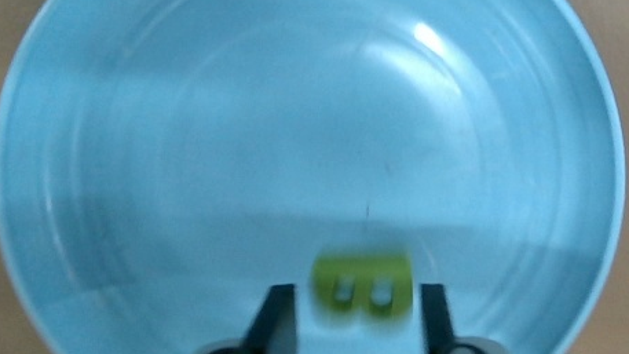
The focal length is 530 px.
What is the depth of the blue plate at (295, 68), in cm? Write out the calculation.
True size ≈ 19.1 cm
Opposite edges: (18, 51), (609, 265)
Size in pixels = √((609 - 18)² + (265 - 51)²) = 629 px
Depth = focal length · true size / size in pixels = 530 · 19.1 / 629 = 16.1 cm
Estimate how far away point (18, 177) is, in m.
0.165
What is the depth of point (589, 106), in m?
0.168
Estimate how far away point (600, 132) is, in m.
0.168
